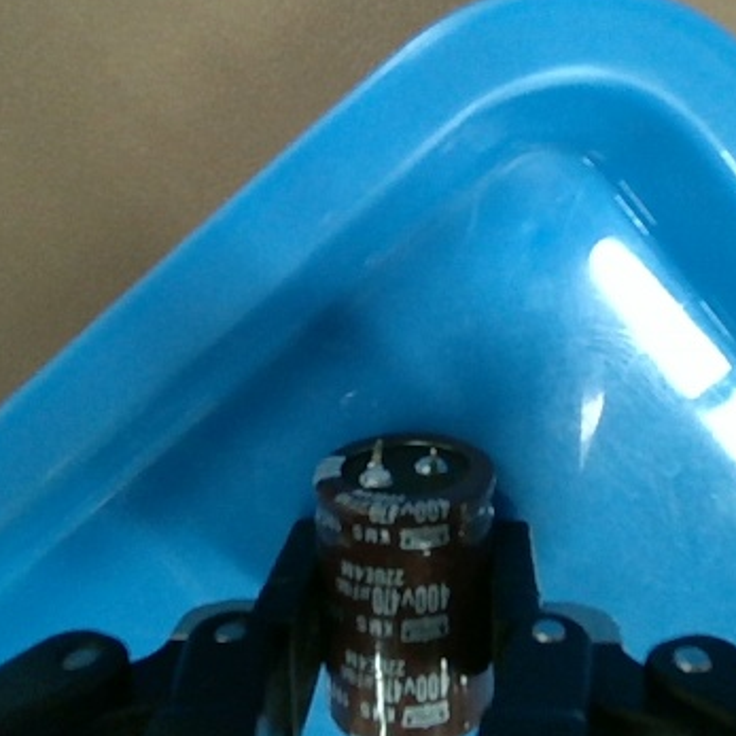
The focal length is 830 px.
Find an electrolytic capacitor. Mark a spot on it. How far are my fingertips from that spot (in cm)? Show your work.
Where the fingertips would meet: pixel (409, 597), depth: about 16.4 cm
Electrolytic capacitor: pixel (404, 590), depth: about 12.9 cm
Ahead = object depth - fingertip depth = 12.9 - 16.4 = -3.5 cm
Right of the fingertips: about 0.1 cm
Down from the fingertips: about -1.4 cm
Total distance = sqrt(ahead^2 + right^2 + down^2) = sqrt((-3.5)^2 + 0.1^2 + (-1.4)^2) = 3.8 cm
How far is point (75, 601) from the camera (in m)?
0.15
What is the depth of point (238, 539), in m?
0.15
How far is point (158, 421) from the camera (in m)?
0.13
